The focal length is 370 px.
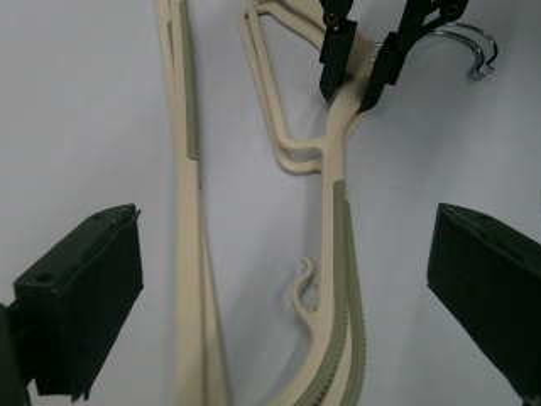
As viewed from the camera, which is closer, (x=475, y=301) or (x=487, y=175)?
(x=475, y=301)

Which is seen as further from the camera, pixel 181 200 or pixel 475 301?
pixel 181 200

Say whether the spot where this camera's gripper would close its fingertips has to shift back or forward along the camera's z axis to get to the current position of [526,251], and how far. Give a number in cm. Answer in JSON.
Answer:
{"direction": "back", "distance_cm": 4.0}

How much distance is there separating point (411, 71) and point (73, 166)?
217 mm

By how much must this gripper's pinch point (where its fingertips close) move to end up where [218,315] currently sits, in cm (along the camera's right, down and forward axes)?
(-2.5, 4.2, 4.8)

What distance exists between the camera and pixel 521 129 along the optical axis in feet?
0.714

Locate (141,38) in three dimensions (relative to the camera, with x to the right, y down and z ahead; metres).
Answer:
(-0.094, -0.120, 0.260)

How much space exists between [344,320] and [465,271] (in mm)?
80

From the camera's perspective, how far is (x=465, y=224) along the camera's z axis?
0.086 meters

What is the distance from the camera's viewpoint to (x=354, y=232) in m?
0.184

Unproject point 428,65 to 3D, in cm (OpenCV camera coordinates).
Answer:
(10.2, -9.0, 24.5)

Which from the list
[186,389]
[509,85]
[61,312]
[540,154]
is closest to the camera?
[61,312]

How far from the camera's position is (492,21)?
10.54 inches

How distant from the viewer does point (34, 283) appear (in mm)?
60

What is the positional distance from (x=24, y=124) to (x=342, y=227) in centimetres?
20.1

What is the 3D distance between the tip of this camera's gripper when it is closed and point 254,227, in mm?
71

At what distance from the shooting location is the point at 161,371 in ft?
0.490

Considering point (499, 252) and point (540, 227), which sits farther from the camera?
point (540, 227)

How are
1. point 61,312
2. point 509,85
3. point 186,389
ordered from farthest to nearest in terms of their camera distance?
point 509,85, point 186,389, point 61,312

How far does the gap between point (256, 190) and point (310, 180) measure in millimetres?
30

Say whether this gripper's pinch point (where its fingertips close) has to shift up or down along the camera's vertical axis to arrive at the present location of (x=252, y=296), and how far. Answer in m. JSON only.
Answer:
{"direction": "down", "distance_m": 0.035}

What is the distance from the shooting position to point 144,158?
0.674 ft

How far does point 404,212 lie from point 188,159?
117mm

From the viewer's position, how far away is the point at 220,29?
0.871 feet

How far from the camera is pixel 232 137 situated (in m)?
0.214

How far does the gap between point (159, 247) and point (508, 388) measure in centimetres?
15.9

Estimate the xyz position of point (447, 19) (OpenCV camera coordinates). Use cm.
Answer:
(8.2, -8.5, 17.5)
